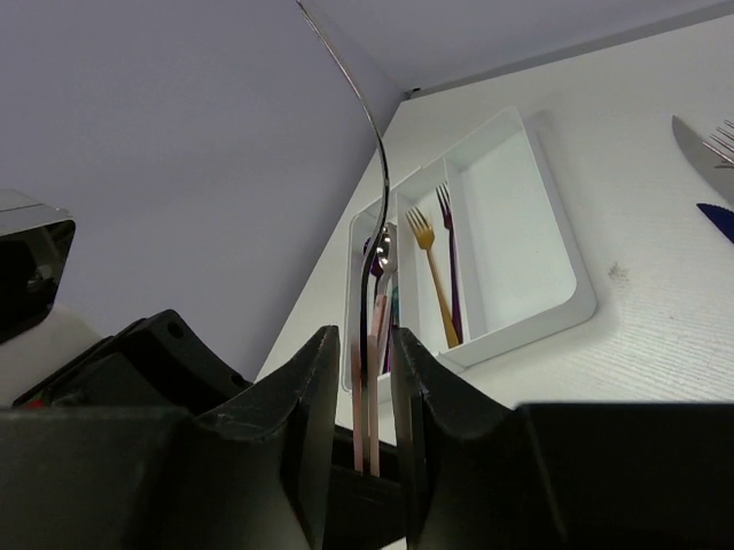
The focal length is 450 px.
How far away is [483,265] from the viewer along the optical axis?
1.526 ft

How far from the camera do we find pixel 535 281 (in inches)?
16.12

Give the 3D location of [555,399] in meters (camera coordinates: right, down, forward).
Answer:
(0.150, 0.098, 0.349)

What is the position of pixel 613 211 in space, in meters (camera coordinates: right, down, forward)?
(0.215, -0.053, 0.386)

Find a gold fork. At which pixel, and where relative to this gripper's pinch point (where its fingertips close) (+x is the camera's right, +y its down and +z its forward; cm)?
[436, 287], offset (8.0, -0.6, 34.8)

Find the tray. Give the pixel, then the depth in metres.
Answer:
(579,292), 0.342 metres

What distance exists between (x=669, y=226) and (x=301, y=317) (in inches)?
19.86

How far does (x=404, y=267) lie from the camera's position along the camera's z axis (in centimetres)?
53.2

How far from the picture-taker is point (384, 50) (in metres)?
0.742

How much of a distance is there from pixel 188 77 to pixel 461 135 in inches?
15.47

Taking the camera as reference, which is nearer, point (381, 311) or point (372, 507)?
point (372, 507)

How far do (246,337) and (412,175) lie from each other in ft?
1.255

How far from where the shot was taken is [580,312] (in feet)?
1.154

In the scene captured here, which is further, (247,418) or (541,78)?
(541,78)

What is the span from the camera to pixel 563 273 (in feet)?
1.283

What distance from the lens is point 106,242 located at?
61.5 centimetres

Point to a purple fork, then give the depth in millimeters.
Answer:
(451, 264), 497 millimeters

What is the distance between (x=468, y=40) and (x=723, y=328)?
497 mm

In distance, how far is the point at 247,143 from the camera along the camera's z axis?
69.7 cm

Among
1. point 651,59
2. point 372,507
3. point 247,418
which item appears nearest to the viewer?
point 247,418
